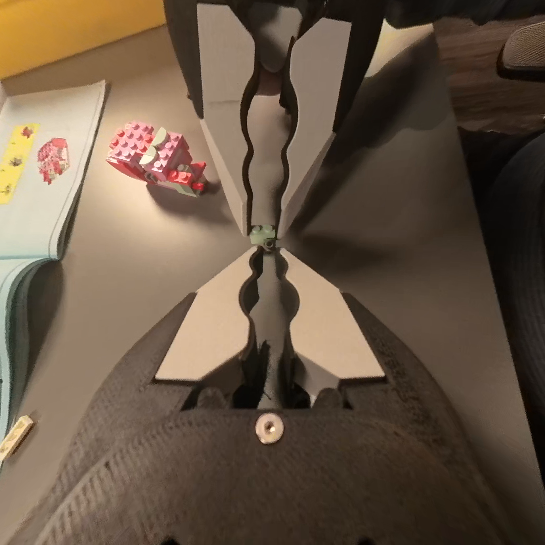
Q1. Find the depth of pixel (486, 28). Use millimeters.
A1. ~1044 millimeters

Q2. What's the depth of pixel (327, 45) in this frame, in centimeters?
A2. ~10.1 centimeters

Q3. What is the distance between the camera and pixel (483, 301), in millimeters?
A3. ~138 millimeters

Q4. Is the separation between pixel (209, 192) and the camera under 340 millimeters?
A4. yes

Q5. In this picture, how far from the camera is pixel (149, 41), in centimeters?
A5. ~25.1 centimeters

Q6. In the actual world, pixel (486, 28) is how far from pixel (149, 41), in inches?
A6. ~63.5 inches

